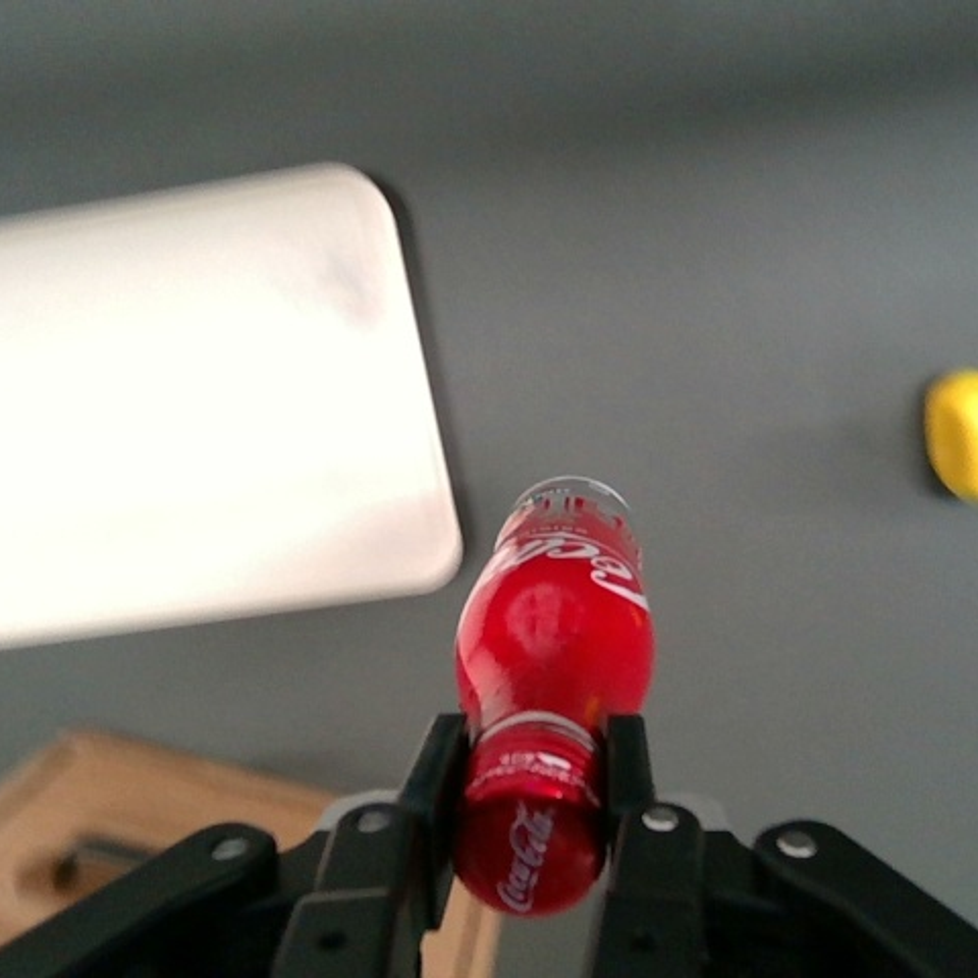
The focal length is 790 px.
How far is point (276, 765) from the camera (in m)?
0.58
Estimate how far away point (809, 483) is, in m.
0.52
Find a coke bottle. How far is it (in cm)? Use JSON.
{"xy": [549, 683], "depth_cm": 16.6}
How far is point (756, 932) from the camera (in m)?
0.10
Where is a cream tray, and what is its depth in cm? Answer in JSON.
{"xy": [161, 408], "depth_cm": 50.7}
